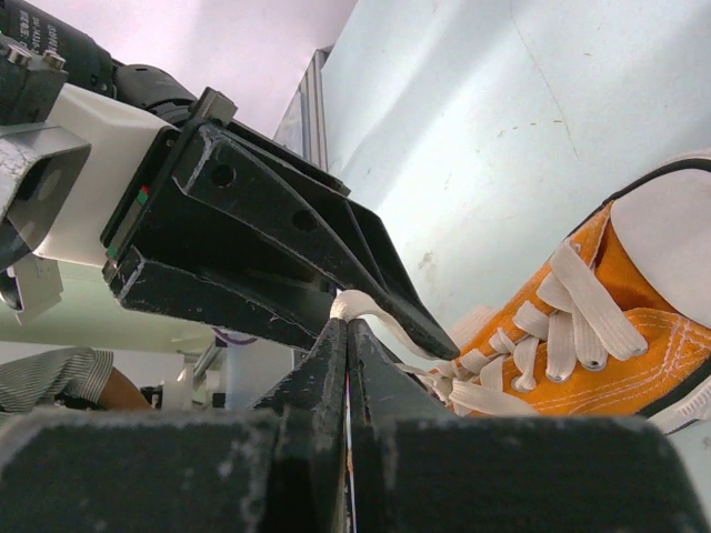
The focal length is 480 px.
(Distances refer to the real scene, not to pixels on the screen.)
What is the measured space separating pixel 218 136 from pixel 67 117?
4.3 centimetres

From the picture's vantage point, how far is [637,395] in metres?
0.182

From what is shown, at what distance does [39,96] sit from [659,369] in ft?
0.713

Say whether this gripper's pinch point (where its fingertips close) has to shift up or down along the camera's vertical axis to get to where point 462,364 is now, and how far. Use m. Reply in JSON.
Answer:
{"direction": "down", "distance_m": 0.027}

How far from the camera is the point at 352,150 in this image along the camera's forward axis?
0.549 metres

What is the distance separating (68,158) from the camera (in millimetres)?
135

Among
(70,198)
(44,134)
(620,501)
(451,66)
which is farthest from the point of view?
(451,66)

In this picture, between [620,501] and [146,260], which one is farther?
[146,260]

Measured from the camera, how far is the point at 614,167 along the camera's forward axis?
0.793 ft

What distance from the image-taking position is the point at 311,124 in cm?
68.6

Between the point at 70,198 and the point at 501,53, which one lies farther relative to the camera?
the point at 501,53

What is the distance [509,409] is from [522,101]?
205mm

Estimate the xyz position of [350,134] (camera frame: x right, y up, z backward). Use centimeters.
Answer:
(-0.6, 15.4, -56.0)

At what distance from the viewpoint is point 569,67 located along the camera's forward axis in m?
0.277

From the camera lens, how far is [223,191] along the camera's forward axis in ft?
0.503

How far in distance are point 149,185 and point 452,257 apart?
0.779 feet

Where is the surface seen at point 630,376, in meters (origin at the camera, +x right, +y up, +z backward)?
(0.105, -0.042, -0.182)

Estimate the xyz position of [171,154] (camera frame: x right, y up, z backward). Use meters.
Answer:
(-0.060, 0.037, -0.155)

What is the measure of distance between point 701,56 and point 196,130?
0.714ft

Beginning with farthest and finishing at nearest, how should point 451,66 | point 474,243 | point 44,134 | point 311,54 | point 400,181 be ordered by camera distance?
point 311,54
point 400,181
point 451,66
point 474,243
point 44,134

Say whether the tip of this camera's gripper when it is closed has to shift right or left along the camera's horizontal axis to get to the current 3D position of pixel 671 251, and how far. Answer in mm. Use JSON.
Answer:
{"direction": "right", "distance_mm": 113}

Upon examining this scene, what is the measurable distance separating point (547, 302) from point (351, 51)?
489 millimetres

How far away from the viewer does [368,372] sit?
0.096 m

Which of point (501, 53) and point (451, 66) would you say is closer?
point (501, 53)

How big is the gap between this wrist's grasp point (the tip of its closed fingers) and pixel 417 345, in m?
0.042

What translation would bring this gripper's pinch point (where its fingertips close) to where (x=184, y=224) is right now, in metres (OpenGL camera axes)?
(-0.058, 0.033, -0.019)

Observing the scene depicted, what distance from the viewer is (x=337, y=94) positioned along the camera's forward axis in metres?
0.619
